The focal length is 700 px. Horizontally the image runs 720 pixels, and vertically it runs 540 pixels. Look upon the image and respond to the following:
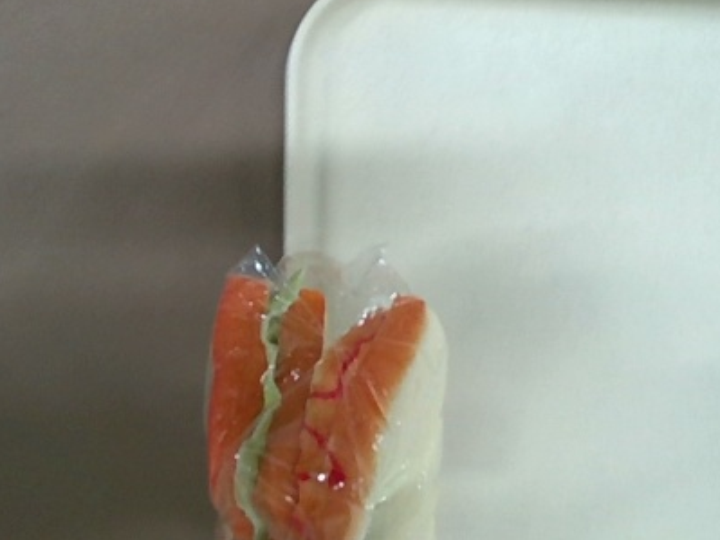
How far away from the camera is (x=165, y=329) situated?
270 millimetres

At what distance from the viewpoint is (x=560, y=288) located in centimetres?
24.5

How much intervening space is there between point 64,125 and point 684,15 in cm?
21.3

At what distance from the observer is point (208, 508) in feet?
0.95

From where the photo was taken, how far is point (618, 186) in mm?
234

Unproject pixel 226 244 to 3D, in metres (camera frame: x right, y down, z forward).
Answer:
(-0.048, -0.009, 0.258)

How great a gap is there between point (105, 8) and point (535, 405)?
0.20 metres

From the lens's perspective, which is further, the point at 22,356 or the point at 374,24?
the point at 22,356

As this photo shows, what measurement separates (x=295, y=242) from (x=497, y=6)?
0.341 ft

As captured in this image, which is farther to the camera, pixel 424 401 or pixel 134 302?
pixel 134 302

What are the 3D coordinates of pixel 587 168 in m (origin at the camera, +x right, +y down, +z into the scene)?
(0.077, -0.034, 0.234)

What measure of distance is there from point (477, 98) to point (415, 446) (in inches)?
4.73

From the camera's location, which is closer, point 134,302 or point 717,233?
point 717,233

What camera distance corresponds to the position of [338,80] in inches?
9.29

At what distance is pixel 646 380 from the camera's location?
0.818ft

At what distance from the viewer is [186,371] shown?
273mm

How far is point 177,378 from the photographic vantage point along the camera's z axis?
275 millimetres

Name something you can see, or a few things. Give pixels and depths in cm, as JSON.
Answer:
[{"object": "wrapped sandwich", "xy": [305, 456], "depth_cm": 14.8}]
